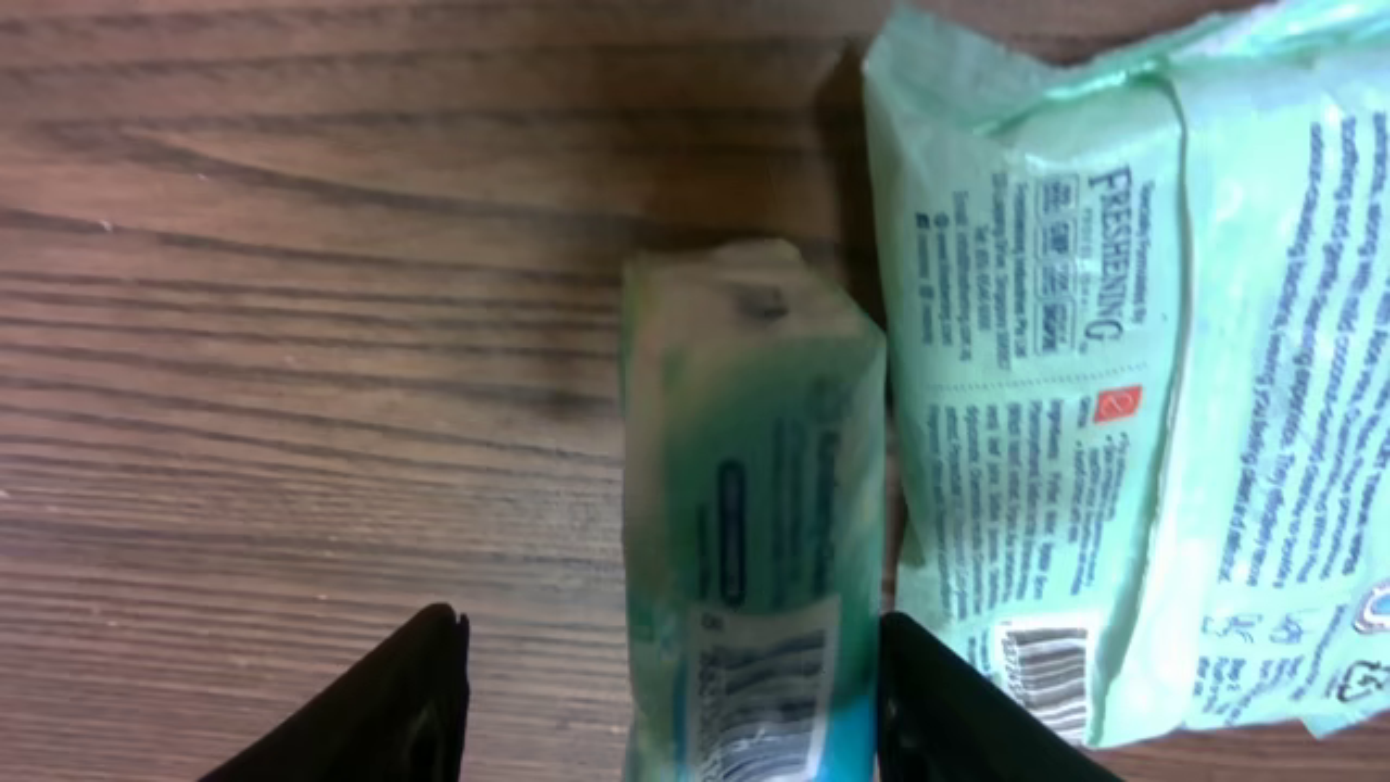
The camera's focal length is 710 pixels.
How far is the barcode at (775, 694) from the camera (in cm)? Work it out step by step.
Real size ≈ 1.6 cm
Endpoints: (691, 694), (828, 694)
Size in pixels = 828 − 691 = 137 px
Distance = focal length × real size / size in pixels = 710 × 1.6 / 137 = 8.3 cm
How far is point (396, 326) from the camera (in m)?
0.12
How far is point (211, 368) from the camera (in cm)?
12.1
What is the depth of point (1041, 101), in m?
0.07
